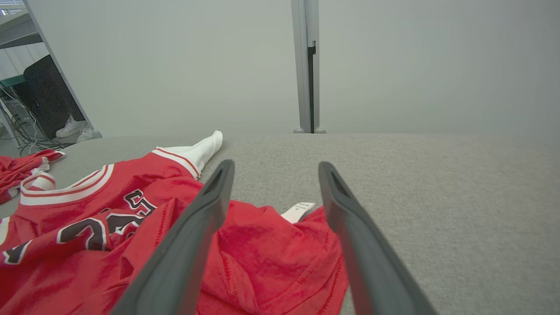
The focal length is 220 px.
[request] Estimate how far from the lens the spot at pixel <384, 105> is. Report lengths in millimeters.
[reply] 602 mm.
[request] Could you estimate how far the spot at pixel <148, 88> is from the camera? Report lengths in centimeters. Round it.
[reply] 77 cm.
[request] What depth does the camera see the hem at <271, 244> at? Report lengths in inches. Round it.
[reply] 7 in.
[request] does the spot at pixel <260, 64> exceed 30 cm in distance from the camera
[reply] Yes.
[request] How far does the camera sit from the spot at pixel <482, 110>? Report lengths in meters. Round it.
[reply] 0.54 m.
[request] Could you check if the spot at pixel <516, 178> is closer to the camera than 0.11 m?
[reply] No.
